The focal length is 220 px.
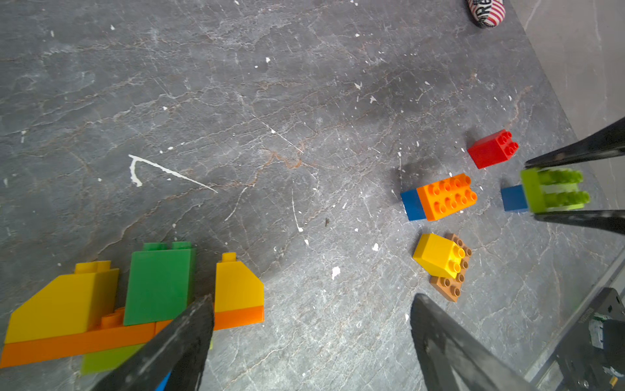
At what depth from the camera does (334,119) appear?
24.4 centimetres

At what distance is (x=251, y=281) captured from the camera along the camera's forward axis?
15.0cm

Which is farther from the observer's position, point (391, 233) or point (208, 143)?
point (391, 233)

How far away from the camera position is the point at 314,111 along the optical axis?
0.237 m

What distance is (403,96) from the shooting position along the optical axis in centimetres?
29.3

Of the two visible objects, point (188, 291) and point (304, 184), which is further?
point (304, 184)

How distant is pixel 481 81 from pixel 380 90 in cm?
22.9

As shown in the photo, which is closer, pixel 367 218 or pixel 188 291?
pixel 188 291

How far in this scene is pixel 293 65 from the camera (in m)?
0.241

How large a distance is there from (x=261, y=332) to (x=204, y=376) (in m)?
0.044

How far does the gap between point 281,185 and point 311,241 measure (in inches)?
2.19

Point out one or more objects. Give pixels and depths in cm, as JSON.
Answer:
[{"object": "green brick", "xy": [158, 284], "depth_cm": 13.1}]

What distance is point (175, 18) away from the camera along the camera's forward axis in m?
0.206

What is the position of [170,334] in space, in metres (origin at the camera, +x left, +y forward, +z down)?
(0.045, 0.071, 0.045)

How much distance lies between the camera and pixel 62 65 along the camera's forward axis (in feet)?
0.546

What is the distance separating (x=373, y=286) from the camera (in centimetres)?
21.6

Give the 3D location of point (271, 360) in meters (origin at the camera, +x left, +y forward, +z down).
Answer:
(0.031, 0.171, 0.127)

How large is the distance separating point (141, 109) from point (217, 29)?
0.107 meters
